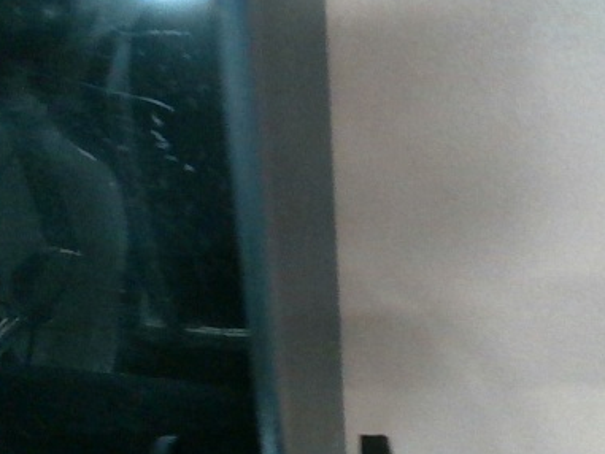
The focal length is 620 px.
Say whether the spot @ (292, 335) is located less than 87 mm from the camera that shot this.
no
Quick one: pixel (280, 453) nearer the lens than pixel (512, 424)?
yes
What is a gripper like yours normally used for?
It is normally used for grasping and holding objects.
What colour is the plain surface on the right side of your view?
It is a pale pinkish beige.
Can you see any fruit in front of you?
No, there isn't any fruit.
From this vantage point, how far off is pixel (194, 356)? A rough figure will do.
approx. 232 mm
how far between pixel (280, 453) and pixel (75, 24)
A rough figure will do.
approx. 150 mm
